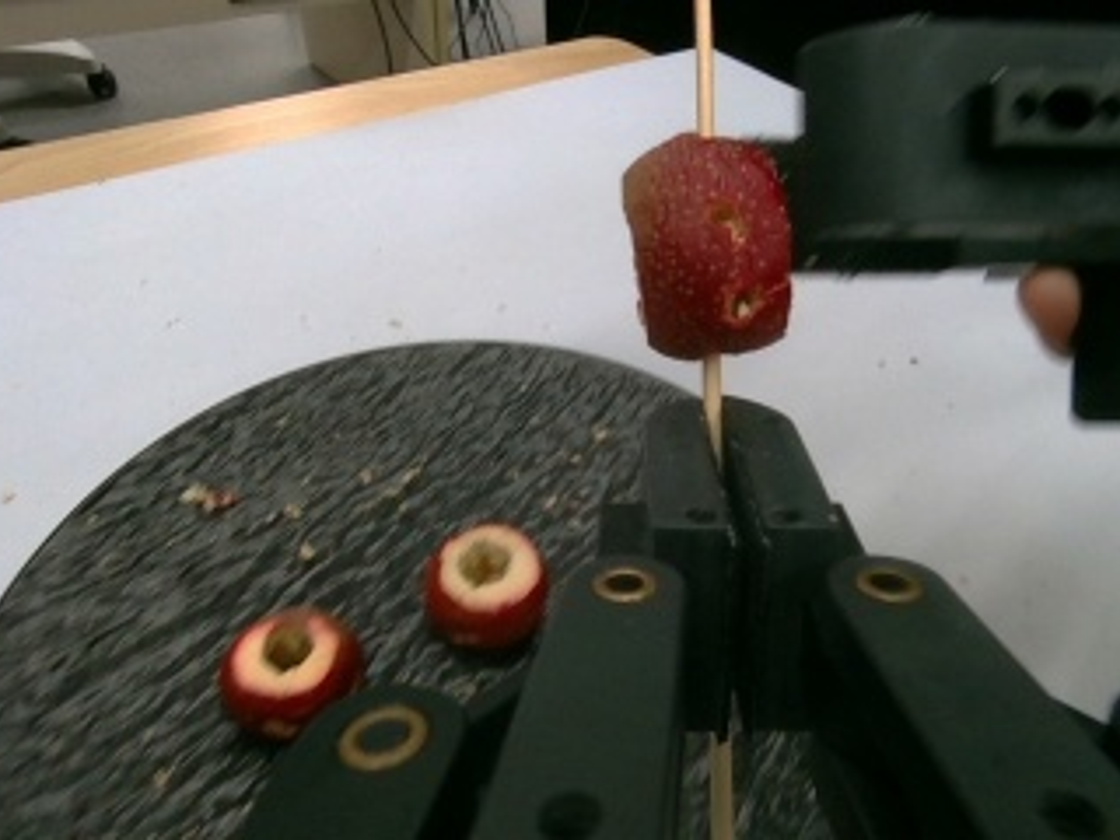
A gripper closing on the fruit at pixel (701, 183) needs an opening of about 1.8 centimetres.
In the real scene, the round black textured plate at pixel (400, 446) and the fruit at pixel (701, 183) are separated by 17.3 centimetres, point to point.
